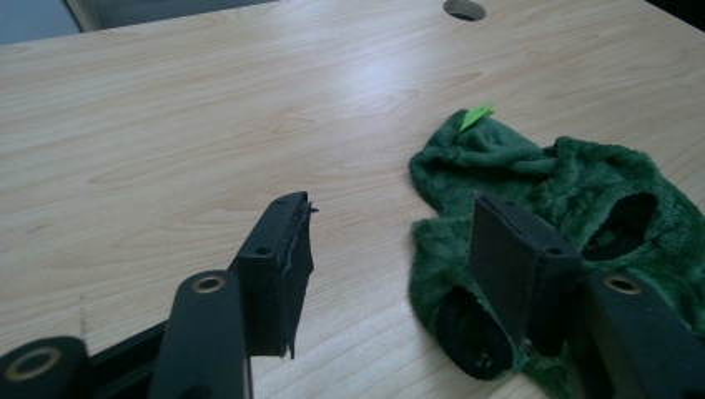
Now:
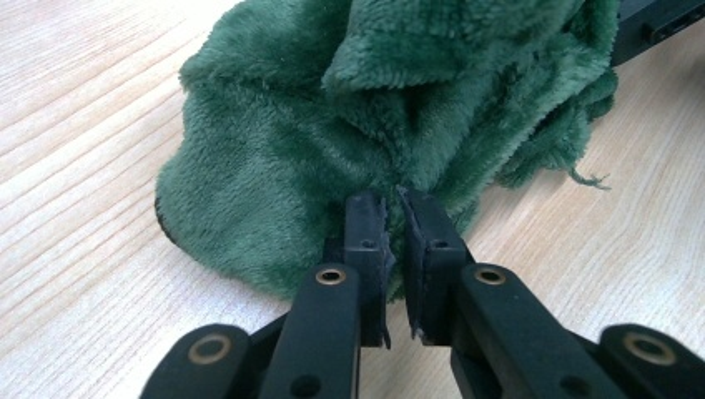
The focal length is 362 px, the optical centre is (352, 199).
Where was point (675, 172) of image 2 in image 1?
out of view
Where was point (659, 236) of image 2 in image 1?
out of view
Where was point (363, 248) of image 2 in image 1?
moved
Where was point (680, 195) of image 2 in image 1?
out of view
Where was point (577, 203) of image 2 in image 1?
out of view
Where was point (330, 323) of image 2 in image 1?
on the gripper
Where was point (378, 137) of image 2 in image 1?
out of view
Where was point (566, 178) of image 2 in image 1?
out of view
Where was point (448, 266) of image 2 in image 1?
on the gripper
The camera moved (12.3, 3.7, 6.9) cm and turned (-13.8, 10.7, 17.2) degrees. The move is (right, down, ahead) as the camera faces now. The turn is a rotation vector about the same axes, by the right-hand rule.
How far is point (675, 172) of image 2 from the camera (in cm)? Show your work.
Same point in image 1: out of view, so can't triangulate
Depth ≈ 15.9 cm
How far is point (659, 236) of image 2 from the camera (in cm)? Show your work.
Same point in image 1: out of view, so can't triangulate
Depth ≈ 14.5 cm
